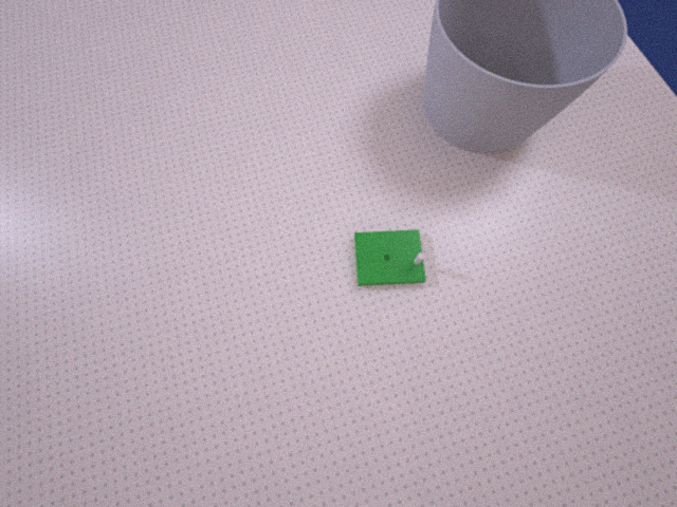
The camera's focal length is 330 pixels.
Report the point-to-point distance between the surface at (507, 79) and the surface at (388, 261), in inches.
10
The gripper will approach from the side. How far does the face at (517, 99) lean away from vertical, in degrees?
5
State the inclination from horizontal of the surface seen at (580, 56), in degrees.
82
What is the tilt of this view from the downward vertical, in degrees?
18
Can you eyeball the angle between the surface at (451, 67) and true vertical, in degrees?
5
